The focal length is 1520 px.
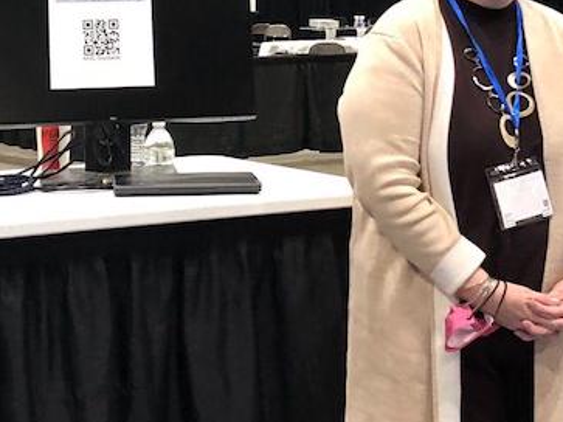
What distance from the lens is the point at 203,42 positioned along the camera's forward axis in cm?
266

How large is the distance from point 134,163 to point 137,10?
0.27 m

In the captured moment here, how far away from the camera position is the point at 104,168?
2.62m

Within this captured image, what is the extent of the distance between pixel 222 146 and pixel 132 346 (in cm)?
778

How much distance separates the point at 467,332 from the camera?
2026 mm

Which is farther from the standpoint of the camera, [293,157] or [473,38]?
[293,157]

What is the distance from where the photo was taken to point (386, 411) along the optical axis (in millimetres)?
2103

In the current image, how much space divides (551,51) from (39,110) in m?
0.90

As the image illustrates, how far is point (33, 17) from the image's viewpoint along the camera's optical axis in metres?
2.57

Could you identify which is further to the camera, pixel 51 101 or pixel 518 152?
pixel 51 101

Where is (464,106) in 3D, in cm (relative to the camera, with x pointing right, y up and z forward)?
(24, 14, 205)

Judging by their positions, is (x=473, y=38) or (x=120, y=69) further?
(x=120, y=69)

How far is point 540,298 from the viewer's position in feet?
6.66

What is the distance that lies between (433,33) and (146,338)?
2.01 ft

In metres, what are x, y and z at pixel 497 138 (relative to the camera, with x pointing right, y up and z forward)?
(0.28, 0.09, 2.06)

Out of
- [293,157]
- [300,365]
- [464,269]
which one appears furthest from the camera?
[293,157]

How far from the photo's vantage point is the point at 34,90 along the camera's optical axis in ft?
8.48

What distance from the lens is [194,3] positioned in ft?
8.72

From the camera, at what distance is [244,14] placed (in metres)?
2.69

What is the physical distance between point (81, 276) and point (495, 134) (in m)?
0.62

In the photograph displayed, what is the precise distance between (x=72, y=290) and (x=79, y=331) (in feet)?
0.20

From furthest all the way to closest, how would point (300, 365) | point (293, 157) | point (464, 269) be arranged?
point (293, 157), point (300, 365), point (464, 269)

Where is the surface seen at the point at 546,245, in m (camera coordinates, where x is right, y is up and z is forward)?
(0.36, -0.05, 2.10)
